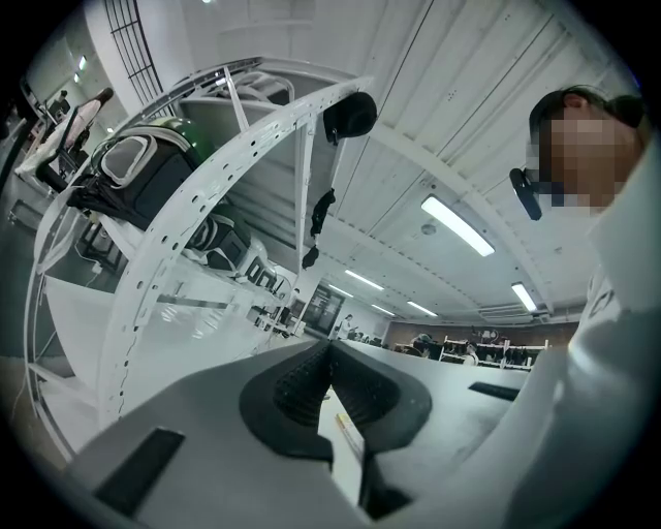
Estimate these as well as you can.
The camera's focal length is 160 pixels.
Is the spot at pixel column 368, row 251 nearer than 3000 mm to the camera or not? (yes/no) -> no
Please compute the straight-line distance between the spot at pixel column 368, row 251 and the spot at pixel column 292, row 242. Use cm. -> That's roughly 282.3 cm.
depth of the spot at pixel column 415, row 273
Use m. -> Approximately 3.248 m.
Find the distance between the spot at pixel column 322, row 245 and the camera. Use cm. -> The depth is 447.4 cm.
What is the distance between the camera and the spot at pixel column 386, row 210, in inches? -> Roughly 91.9 in from the viewpoint.
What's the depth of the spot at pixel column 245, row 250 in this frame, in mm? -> About 693 mm.
